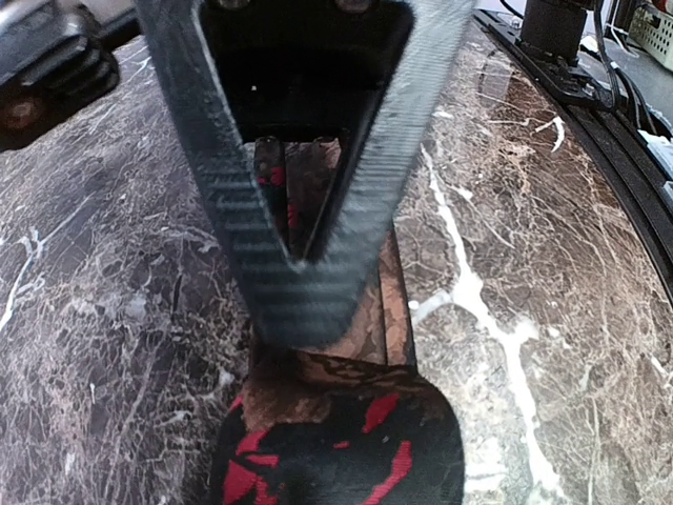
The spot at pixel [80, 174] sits 7.8 in from the camera.
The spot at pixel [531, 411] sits 3.9 in from the camera.
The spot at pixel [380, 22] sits 2.3 in from the camera.
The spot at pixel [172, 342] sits 4.8 in from the camera.
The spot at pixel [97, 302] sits 5.3 in from the camera.
